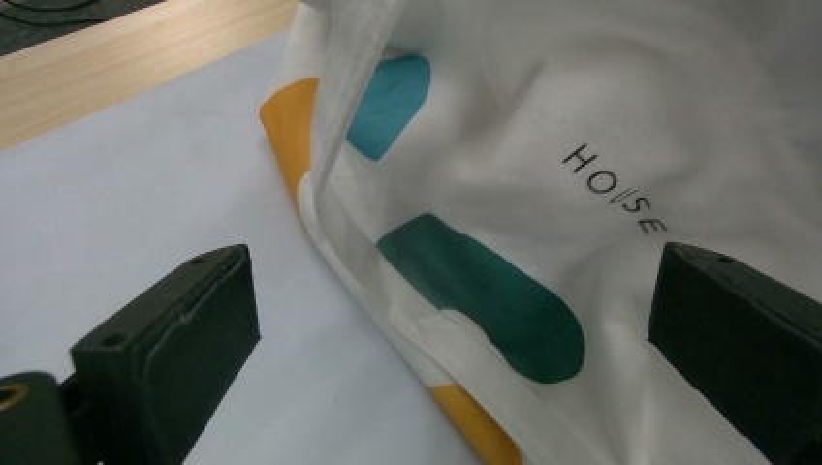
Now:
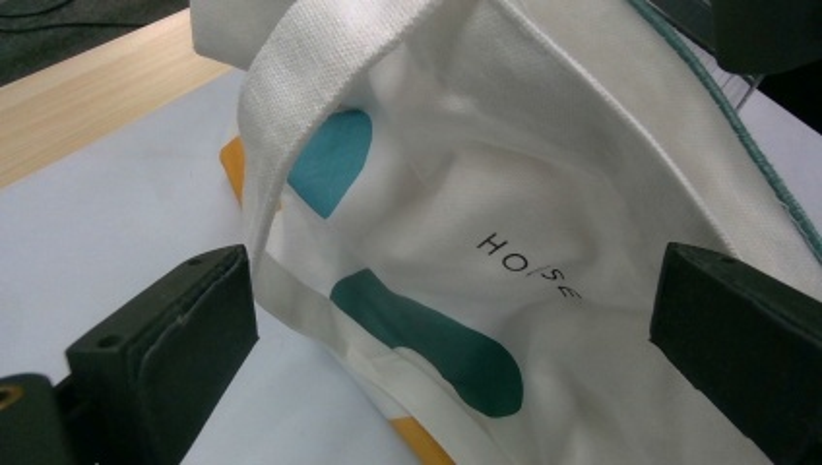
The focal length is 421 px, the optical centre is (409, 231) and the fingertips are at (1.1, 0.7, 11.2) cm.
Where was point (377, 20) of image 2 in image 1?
out of view
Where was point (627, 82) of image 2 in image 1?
out of view
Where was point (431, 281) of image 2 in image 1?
[500, 212]
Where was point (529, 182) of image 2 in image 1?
[634, 77]
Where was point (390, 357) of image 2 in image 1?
[435, 318]
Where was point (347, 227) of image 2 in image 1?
[402, 166]
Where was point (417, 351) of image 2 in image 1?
[464, 313]
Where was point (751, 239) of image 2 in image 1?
out of view
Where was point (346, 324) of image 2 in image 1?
[391, 278]
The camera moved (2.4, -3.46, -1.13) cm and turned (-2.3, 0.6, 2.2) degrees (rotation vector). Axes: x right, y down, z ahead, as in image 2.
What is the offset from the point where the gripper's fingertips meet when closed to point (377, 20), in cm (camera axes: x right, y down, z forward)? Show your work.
In image 1: out of view, so can't triangulate
Estimated depth ≈ 8.3 cm
Right of the camera = (x - centre x) · depth / focal length = (377 - 409) · 8.3 / 421 = -0.6 cm
Down from the camera = (y - centre y) · depth / focal length = (20 - 231) · 8.3 / 421 = -4.2 cm
Offset = (right, down, depth) - fingertips = (-0.6, -4.2, 8.3) - (1.1, 0.7, 11.2) = (-1.7, -4.9, -2.9) cm
Between the fingers? no
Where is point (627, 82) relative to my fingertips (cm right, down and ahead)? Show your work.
In image 1: out of view, so can't triangulate
Estimated depth ≈ 9.0 cm
Right of the camera = (x - centre x) · depth / focal length = (627 - 409) · 9.0 / 421 = 4.7 cm
Down from the camera = (y - centre y) · depth / focal length = (82 - 231) · 9.0 / 421 = -3.2 cm
Offset = (right, down, depth) - fingertips = (4.7, -3.2, 9.0) - (1.1, 0.7, 11.2) = (3.6, -3.9, -2.2) cm
Between the fingers? no
